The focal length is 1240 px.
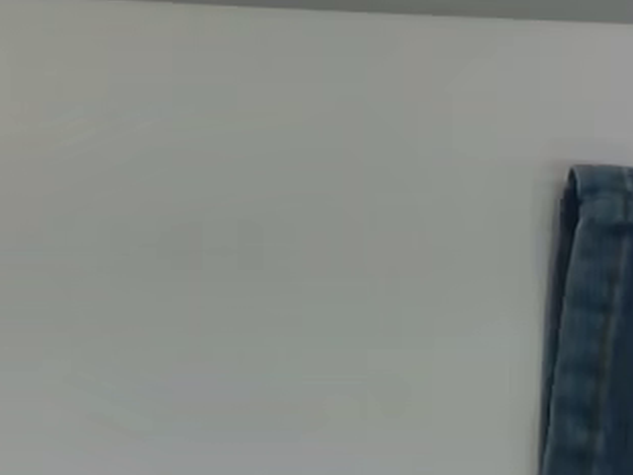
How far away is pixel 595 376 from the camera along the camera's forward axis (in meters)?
0.444

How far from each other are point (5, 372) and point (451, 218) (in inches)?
6.95

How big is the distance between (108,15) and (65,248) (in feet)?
0.360

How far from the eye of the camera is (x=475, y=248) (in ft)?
1.557

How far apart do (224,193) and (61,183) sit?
61 millimetres

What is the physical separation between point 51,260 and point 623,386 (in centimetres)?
21.1

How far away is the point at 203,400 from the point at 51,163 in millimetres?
113

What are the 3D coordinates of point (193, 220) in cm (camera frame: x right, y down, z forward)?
(-4.6, -0.6, 46.8)

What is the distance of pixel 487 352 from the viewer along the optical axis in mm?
451

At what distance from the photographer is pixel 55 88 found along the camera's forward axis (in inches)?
19.33

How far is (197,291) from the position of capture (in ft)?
1.484

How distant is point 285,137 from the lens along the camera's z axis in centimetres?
49.1

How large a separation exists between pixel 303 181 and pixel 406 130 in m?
0.049

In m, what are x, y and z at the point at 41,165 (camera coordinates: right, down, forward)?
(-0.103, -0.027, 0.473)

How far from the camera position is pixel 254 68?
506 millimetres

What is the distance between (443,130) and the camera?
0.501m

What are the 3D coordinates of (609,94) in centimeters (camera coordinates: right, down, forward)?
(12.0, -5.8, 51.9)

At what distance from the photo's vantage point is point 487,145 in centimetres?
50.0
